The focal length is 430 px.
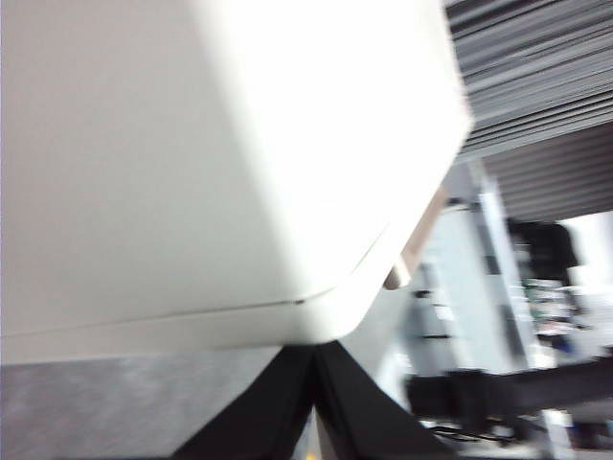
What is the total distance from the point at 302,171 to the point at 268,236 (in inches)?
0.62

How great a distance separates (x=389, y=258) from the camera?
0.13 metres

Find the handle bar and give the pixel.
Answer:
(417,244)

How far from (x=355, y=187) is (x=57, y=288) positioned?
0.09 meters

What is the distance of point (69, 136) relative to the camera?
100 mm

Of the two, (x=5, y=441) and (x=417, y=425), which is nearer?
(x=417, y=425)

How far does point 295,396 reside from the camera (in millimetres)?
88

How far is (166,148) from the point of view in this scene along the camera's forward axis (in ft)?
0.30

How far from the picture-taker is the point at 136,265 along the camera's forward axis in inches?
4.29

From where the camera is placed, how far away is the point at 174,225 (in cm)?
9.9

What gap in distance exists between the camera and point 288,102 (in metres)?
0.09

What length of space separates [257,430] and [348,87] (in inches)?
3.51

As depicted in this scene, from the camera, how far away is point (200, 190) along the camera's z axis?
92mm

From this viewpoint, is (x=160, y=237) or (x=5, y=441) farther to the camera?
(x=5, y=441)

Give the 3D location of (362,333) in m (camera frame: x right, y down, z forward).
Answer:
(0.065, 0.138, 0.580)

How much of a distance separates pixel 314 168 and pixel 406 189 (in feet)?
0.23

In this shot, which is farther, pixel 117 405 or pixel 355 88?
pixel 117 405

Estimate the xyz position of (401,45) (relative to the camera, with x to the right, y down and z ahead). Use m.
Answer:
(0.037, -0.077, 0.182)
